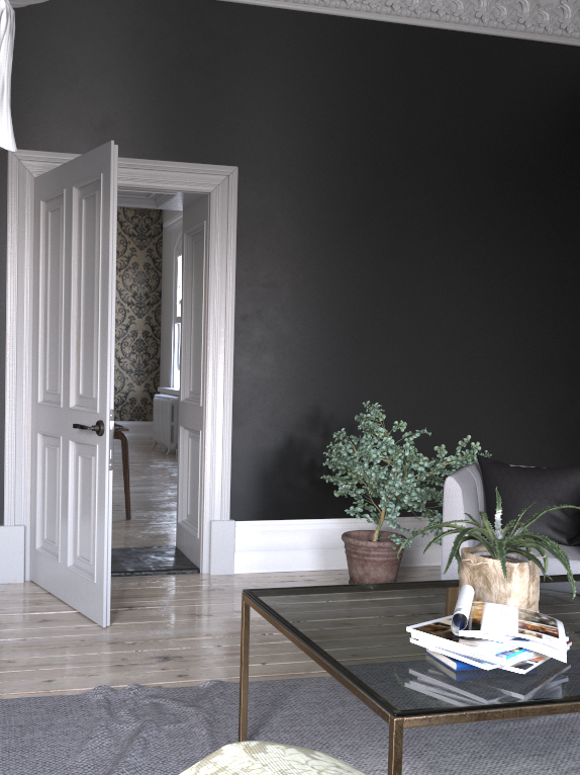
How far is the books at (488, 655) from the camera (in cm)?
234.3
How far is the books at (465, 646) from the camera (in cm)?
234.8
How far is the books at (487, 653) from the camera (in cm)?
234.8
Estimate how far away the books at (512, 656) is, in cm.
236.3
